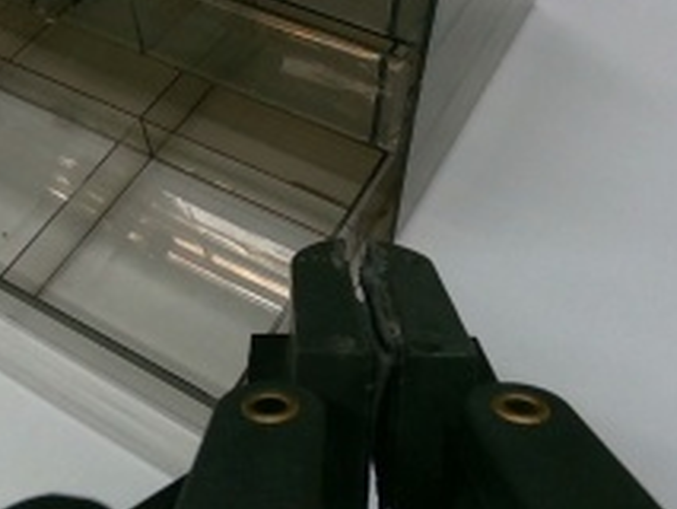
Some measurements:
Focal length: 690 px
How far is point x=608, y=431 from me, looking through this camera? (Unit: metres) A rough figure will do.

0.18 m

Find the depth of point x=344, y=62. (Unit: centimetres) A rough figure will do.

16 cm

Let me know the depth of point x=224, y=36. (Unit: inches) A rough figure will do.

7 in

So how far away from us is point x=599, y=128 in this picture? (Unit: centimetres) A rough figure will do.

24 cm

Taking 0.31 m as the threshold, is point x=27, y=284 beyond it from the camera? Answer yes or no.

no

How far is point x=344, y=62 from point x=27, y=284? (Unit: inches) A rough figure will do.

4 in

